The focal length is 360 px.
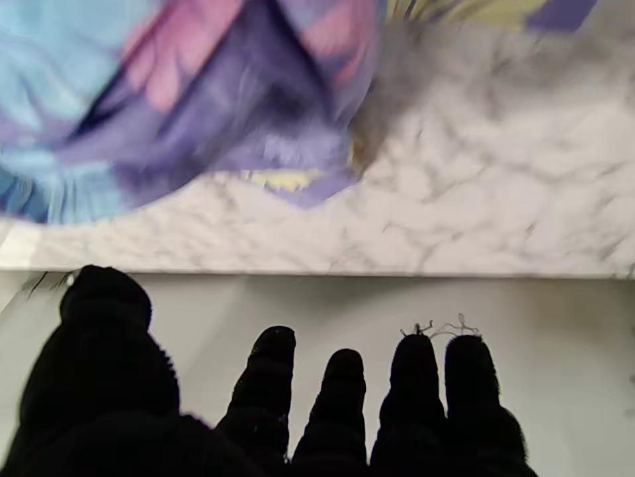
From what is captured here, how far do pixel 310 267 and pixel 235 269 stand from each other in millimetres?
134

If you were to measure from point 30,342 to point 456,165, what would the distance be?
825 millimetres

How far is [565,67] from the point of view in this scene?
8.45 inches

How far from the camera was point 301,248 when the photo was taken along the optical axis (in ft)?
1.567

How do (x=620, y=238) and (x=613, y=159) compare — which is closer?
(x=613, y=159)

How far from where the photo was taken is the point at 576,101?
23.1 cm

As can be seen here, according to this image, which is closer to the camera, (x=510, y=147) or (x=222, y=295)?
(x=510, y=147)

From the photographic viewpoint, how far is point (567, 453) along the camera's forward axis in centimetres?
37.1

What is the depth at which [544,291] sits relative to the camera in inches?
17.16

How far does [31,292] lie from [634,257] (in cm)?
111.4

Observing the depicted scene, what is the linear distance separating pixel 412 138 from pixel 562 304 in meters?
0.306

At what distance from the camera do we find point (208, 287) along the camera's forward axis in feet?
2.016

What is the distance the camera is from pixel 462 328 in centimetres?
44.3

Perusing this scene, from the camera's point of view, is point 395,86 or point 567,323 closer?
point 395,86

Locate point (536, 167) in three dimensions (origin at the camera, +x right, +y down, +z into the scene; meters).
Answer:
(0.173, -0.055, 0.285)

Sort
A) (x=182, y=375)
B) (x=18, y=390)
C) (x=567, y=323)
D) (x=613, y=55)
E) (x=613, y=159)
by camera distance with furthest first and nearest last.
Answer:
(x=18, y=390), (x=182, y=375), (x=567, y=323), (x=613, y=159), (x=613, y=55)

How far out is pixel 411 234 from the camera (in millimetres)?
402

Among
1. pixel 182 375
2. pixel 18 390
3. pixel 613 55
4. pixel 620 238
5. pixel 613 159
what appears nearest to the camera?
pixel 613 55

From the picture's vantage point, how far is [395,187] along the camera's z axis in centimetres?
33.7

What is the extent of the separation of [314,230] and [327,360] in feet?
0.572

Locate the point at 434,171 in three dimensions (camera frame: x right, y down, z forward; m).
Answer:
(0.100, -0.056, 0.310)

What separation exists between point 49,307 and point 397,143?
806mm

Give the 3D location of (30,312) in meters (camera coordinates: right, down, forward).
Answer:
(-0.627, 0.161, 0.783)
